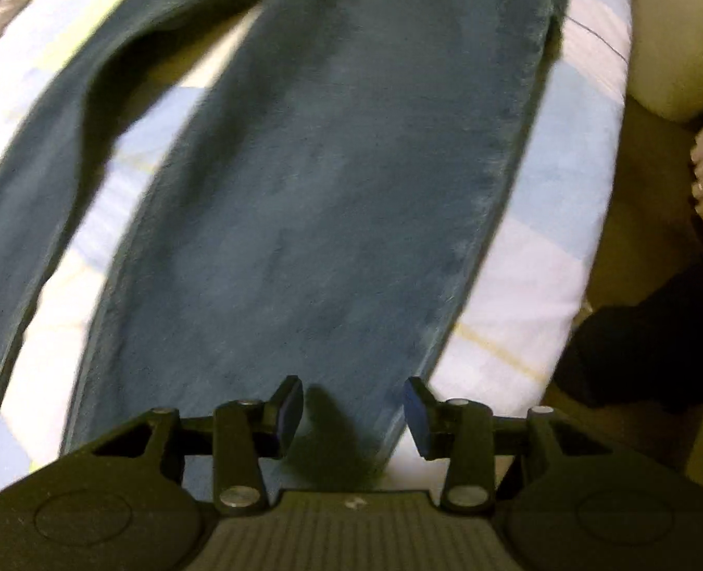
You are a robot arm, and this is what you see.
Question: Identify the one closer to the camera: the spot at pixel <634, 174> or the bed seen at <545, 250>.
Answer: The bed seen at <545, 250>, I think.

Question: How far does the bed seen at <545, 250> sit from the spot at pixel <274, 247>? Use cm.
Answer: The distance is about 14.1cm.

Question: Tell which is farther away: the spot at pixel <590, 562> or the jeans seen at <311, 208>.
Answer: The jeans seen at <311, 208>, it's more distant.

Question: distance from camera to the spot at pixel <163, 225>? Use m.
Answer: Its depth is about 0.206m.

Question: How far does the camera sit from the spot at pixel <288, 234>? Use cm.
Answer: Around 19.8cm.

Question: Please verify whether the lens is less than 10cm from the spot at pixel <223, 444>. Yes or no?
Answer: Yes.

